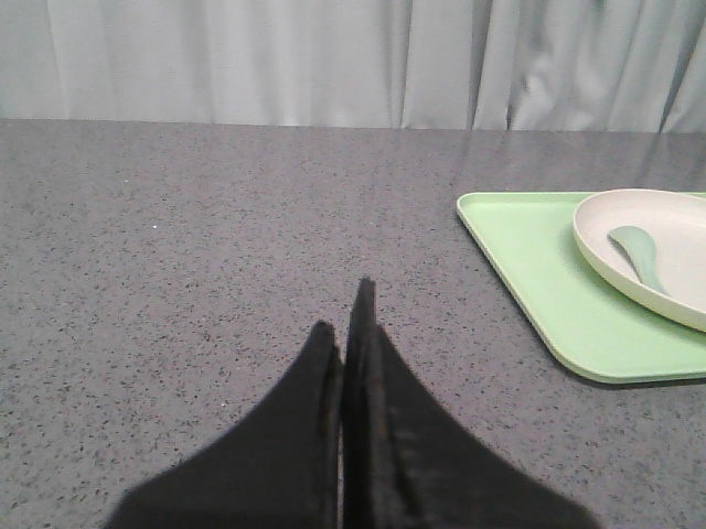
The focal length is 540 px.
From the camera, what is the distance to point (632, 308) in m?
0.432

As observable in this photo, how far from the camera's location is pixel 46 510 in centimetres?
25.7

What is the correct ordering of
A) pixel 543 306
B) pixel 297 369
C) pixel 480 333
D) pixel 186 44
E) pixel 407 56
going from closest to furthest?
pixel 297 369, pixel 480 333, pixel 543 306, pixel 186 44, pixel 407 56

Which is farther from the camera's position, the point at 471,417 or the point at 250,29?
the point at 250,29

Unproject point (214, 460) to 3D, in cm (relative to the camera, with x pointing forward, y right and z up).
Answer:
(6.4, -1.6, -2.6)

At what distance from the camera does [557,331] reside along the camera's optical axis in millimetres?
398

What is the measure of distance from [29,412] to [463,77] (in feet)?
2.133

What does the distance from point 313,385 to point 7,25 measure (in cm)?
72.5

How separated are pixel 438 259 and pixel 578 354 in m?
0.142

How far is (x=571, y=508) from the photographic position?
0.058 meters

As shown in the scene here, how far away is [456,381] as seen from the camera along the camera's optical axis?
34.9 cm

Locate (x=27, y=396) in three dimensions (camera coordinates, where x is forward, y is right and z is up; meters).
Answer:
(0.315, -0.189, -0.090)

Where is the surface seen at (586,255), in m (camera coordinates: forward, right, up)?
(0.453, 0.193, -0.013)

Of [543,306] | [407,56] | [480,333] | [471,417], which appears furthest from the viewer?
[407,56]

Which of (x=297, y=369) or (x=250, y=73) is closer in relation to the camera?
(x=297, y=369)

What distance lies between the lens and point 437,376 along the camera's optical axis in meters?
0.352

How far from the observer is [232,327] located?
0.378 metres

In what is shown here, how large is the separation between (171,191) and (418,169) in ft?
0.933

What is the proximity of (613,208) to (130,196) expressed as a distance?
1.573ft

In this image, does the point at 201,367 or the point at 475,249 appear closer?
the point at 201,367

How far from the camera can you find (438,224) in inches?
20.98

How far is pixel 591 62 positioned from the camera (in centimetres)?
78.3
